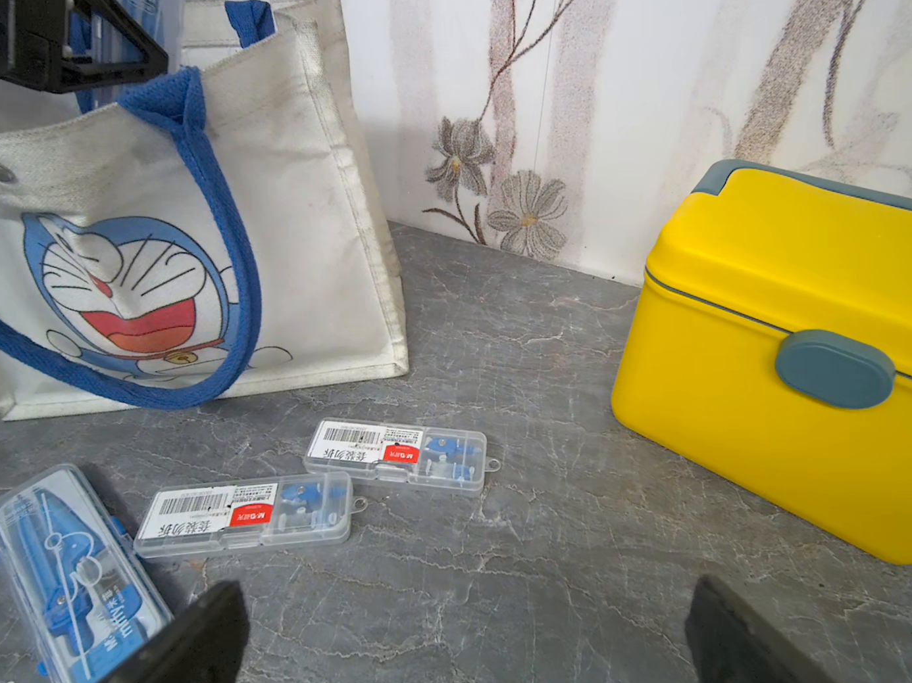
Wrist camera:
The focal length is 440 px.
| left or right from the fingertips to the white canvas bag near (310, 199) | left |
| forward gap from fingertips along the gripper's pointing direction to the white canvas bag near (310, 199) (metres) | 0.227 |
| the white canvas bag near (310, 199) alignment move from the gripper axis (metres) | left 0.095, then up 0.047 |
